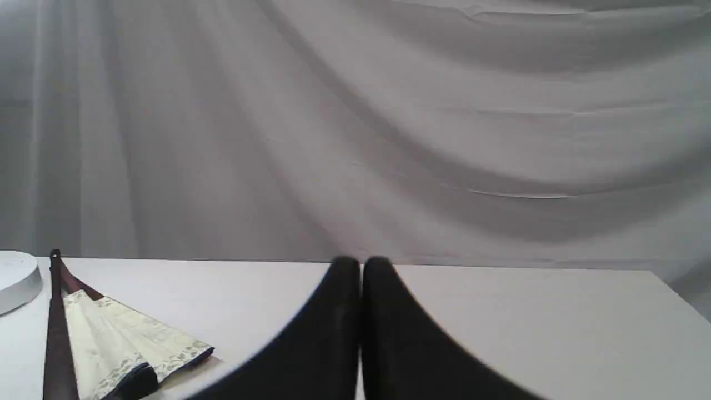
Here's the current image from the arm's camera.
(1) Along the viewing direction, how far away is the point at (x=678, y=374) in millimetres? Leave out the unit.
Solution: 484
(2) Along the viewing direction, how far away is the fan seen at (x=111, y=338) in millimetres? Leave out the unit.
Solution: 530
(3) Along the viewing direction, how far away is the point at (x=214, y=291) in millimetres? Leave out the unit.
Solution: 624
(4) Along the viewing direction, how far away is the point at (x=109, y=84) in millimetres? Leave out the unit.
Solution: 1371
